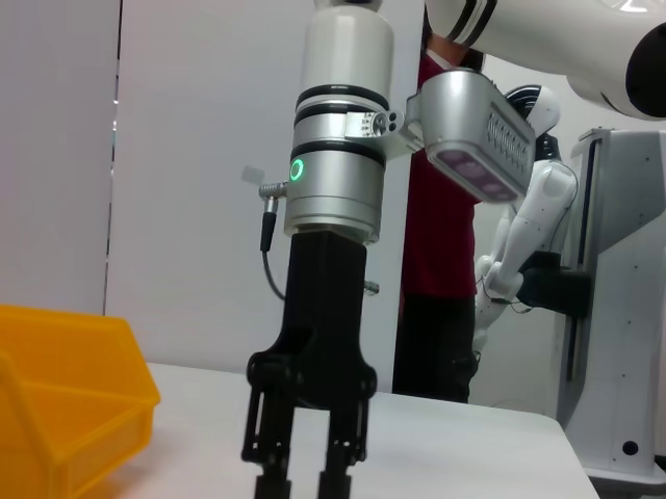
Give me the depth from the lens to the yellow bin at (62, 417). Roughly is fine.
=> approx. 51 centimetres
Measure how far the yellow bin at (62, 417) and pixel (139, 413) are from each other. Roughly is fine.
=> approx. 8 centimetres
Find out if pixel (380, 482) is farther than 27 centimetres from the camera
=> yes
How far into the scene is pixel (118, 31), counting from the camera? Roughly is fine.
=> approx. 84 centimetres
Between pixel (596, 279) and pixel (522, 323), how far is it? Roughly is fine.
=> approx. 52 centimetres
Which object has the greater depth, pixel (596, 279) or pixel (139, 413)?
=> pixel (596, 279)
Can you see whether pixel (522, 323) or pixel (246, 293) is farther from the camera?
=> pixel (522, 323)
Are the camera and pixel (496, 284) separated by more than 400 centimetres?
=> no
